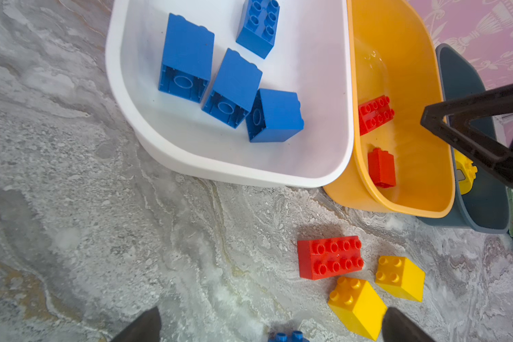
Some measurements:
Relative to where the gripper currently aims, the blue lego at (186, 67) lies 5.5 centimetres to the left and 8.7 centimetres up.
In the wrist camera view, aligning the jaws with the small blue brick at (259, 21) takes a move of 0.8 centimetres to the left and 12.1 centimetres up.
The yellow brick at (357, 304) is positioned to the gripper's right.
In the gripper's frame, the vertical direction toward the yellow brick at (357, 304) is down.
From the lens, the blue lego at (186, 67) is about 15.6 centimetres away.
